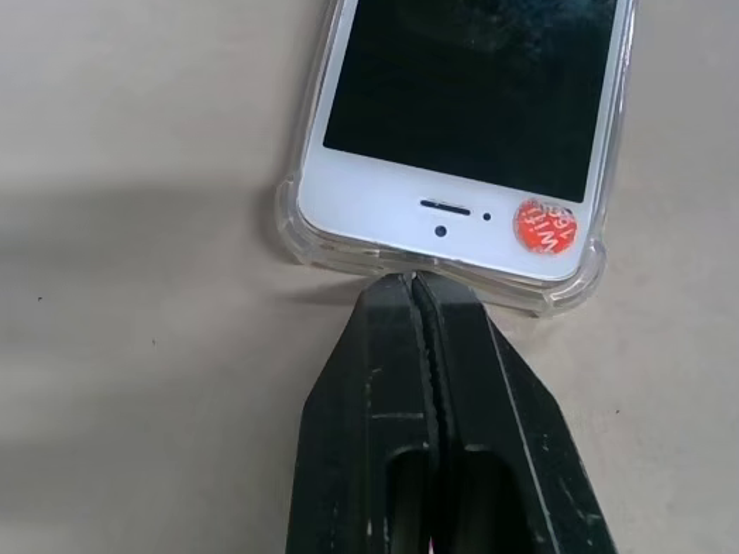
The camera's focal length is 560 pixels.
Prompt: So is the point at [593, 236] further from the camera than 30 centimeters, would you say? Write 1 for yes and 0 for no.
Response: 0

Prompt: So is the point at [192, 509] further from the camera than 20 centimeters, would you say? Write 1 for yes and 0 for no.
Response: 0

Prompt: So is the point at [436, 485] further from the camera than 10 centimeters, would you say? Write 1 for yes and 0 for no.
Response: 0

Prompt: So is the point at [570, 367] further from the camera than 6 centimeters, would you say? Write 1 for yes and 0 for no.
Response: 1

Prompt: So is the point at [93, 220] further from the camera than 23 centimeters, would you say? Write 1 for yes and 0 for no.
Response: 0

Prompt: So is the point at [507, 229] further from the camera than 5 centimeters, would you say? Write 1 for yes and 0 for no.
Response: 1

